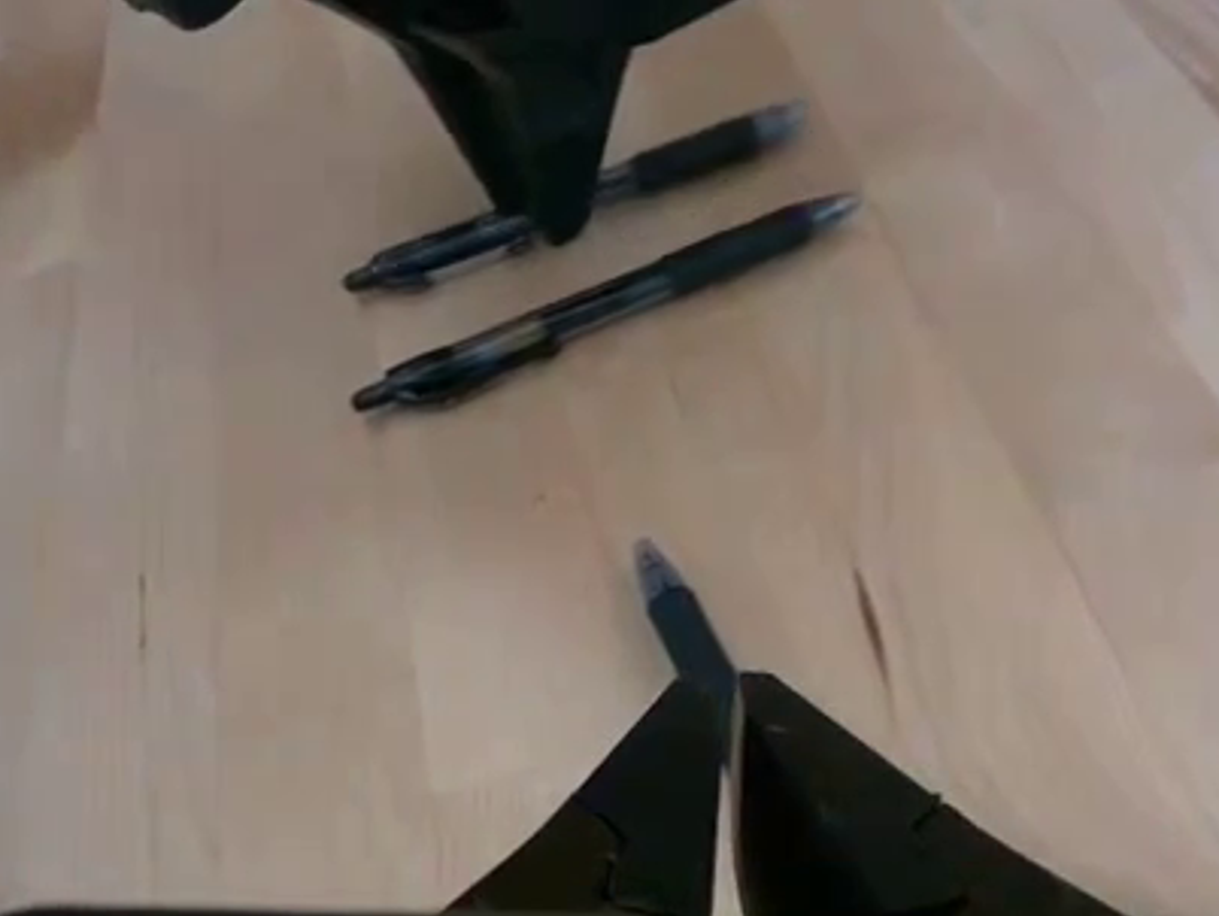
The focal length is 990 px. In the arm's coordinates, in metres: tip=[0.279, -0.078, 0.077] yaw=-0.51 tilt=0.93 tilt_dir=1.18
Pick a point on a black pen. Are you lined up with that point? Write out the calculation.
Black pen: at (456, 368)
Where the gripper would land if it went straight down: (757, 899)
Gap right in the picture ≈ -0.068 m
Gap up in the picture ≈ 0.133 m
Picture right, in the arm's axes = (cos(yaw), sin(yaw)) = (cos(-0.51), sin(-0.51)) = (0.873, -0.488)
Picture up, in the arm's axes = (-sin(yaw), cos(yaw)) = (0.488, 0.873)
Move = gap right × picture right + gap up × picture up = -0.068 × (0.873, -0.488) + 0.133 × (0.488, 0.873) = (0.006, 0.149) m
New position = tip + move = (0.279, -0.078) + (0.006, 0.149) = (0.285, 0.071) m
Length of the move = √(0.006² + 0.149²) = 0.149 m
Lined up (within 0.02 m)? 0.149 ≥ 0.02, so no
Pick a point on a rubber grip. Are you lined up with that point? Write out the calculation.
Rubber grip: at (726, 144)
Where the gripper would land if it went straight down: (757, 899)
Gap right in the picture ≈ 0.007 m, after correcting for the viewing angle (in raw pixels, the point is left of the landing spot)
Gap up in the picture ≈ 0.204 m
Picture right, in the arm's axes = (cos(yaw), sin(yaw)) = (cos(-0.51), sin(-0.51)) = (0.873, -0.488)
Picture up, in the arm's axes = (-sin(yaw), cos(yaw)) = (0.488, 0.873)
Move = gap right × picture right + gap up × picture up = 0.007 × (0.873, -0.488) + 0.204 × (0.488, 0.873) = (0.106, 0.175) m
New position = tip + move = (0.279, -0.078) + (0.106, 0.175) = (0.385, 0.097) m
Length of the move = √(0.106² + 0.175²) = 0.205 m
Lined up (within 0.02 m)? 0.205 ≥ 0.02, so no
